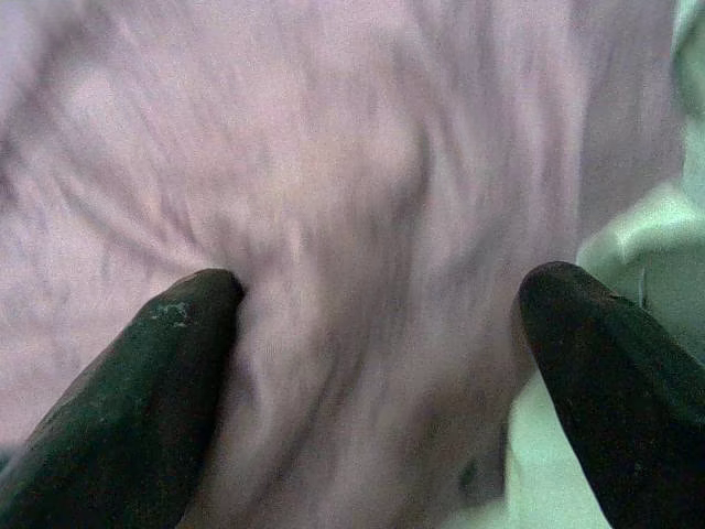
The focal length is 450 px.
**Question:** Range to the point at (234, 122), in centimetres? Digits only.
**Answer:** 10.0

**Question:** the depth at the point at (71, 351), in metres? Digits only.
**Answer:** 0.096

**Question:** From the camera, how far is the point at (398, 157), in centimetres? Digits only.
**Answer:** 9.6

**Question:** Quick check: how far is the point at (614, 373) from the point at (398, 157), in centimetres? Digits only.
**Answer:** 5.7

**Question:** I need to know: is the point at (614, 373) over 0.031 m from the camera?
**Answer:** Yes

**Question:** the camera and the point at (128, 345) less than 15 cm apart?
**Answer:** Yes

